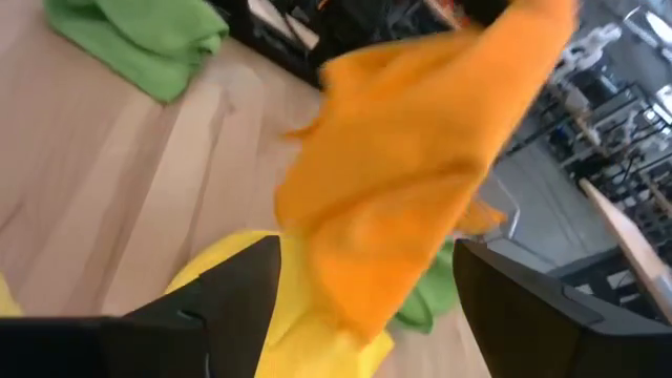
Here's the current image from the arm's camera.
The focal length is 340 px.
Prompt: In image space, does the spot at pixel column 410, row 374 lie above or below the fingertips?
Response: below

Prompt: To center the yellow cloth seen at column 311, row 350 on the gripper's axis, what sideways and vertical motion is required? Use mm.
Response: left 33 millimeters; down 163 millimeters

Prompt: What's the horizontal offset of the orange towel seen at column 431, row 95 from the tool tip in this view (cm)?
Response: right 3.6 centimeters

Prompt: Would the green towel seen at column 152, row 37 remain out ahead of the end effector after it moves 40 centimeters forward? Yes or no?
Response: no

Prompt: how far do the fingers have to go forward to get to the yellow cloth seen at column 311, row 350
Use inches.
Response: ~4.6 inches

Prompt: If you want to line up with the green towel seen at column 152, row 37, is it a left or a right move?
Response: left

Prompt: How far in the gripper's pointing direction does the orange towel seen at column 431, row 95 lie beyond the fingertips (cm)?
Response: ~8.3 centimeters

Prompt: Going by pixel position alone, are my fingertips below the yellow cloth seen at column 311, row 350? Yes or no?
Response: no

